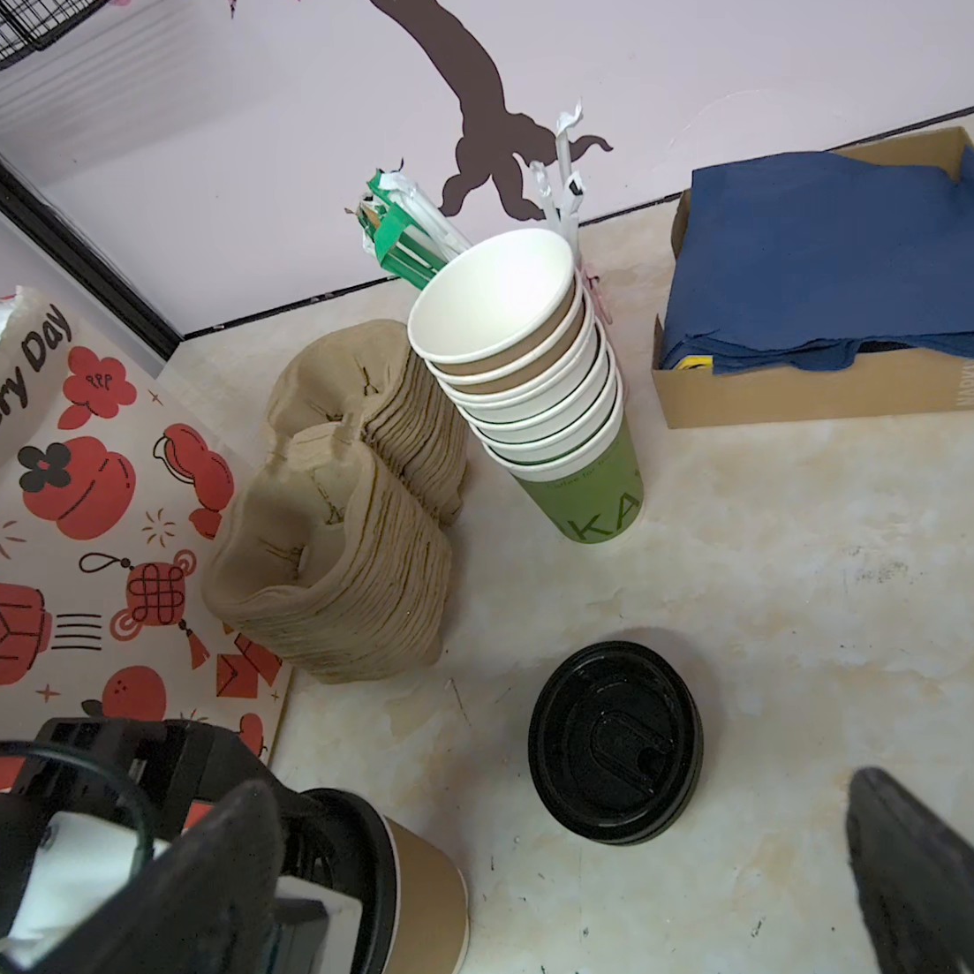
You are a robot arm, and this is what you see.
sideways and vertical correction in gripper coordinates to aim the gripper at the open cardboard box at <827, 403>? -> right 17 centimeters / down 5 centimeters
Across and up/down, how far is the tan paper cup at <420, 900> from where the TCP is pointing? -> left 6 centimeters / down 18 centimeters
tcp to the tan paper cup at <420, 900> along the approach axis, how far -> 9 centimeters
